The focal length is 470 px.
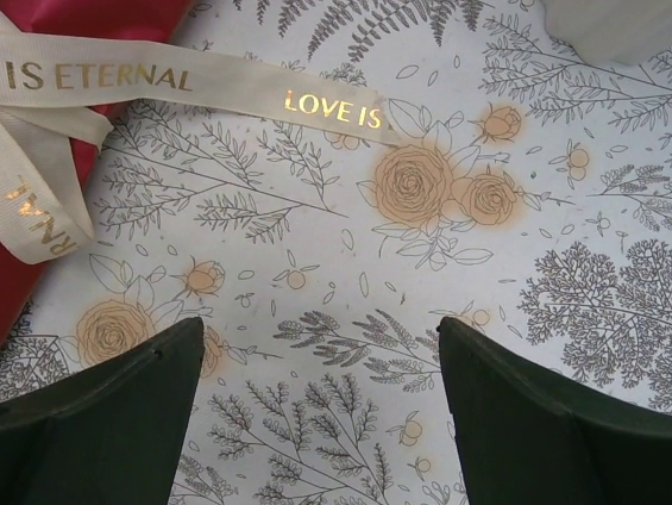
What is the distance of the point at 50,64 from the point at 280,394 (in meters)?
0.174

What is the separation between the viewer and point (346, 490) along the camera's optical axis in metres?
0.239

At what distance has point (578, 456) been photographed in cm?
6.7

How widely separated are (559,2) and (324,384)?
0.220 m

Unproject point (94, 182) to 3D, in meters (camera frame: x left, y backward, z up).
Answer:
(0.122, -0.233, 0.035)

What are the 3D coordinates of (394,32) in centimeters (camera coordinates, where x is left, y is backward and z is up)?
(-3.0, -24.2, 11.2)

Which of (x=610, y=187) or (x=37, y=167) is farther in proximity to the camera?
(x=610, y=187)

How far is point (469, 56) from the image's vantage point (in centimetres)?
24.4

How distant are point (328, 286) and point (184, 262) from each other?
0.074m

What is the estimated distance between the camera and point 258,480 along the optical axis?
0.775 feet

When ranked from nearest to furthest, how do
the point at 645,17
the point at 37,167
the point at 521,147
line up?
the point at 37,167
the point at 645,17
the point at 521,147

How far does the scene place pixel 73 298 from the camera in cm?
23.1

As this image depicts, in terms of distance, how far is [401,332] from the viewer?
0.241 metres

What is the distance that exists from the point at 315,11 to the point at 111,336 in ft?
0.639

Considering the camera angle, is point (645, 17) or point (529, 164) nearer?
point (645, 17)

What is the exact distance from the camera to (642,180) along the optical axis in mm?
248

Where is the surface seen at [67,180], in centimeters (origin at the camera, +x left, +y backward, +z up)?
(11.3, -19.3, 3.0)

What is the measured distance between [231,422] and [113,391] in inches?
6.37

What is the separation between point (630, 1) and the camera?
0.200 metres

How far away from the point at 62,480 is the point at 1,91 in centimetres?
15.4

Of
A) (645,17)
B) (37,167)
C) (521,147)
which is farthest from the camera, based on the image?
(521,147)

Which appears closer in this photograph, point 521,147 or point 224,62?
point 224,62

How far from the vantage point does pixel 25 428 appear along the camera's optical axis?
0.062m
